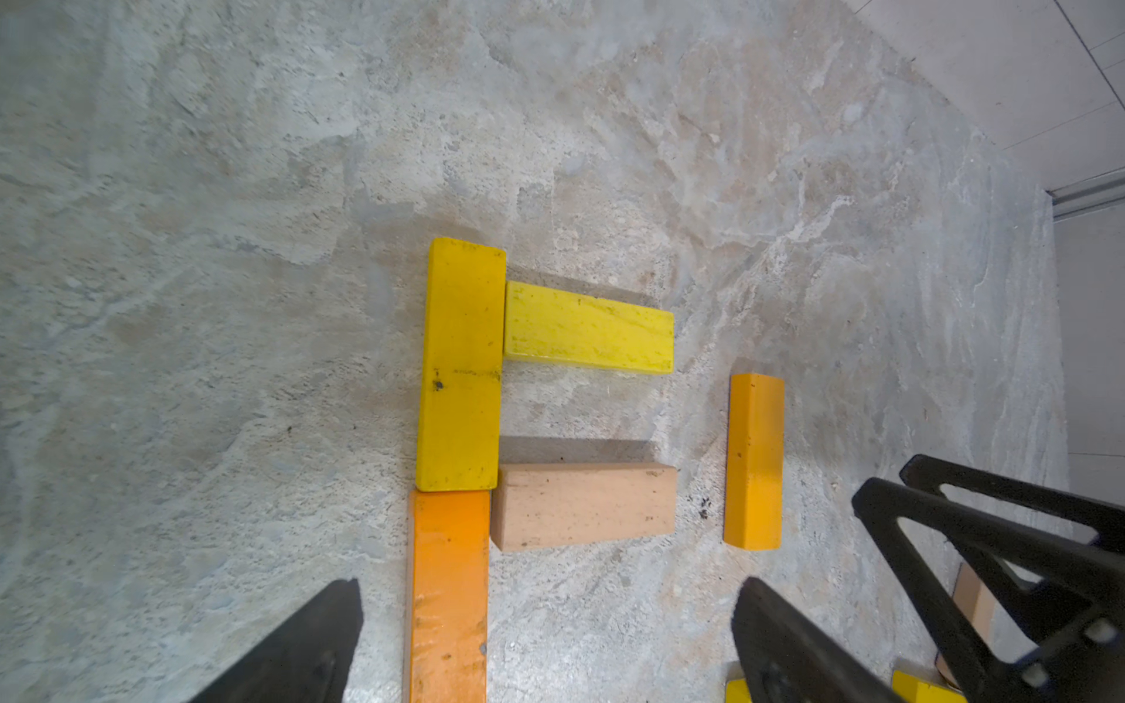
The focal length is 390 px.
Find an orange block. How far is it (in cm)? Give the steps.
Location: (447, 569)
Opposite edges: (410, 595), (487, 597)
Apparent size = sqrt((487 - 410)^2 + (597 - 595)^2) = 77 px
Real size ≈ 2.8 cm
Depth = focal length * real size / apparent size = 390 * 2.8 / 77 = 14.2 cm
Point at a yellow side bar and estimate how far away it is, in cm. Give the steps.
Location: (560, 328)
Opposite edges: (586, 365), (593, 297)
Apparent size = sqrt((593 - 586)^2 + (365 - 297)^2) = 68 px
Real size ≈ 2.9 cm
Depth = focal length * real size / apparent size = 390 * 2.9 / 68 = 16.6 cm
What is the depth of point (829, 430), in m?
0.26
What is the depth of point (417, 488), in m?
0.14
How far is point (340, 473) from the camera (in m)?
0.14
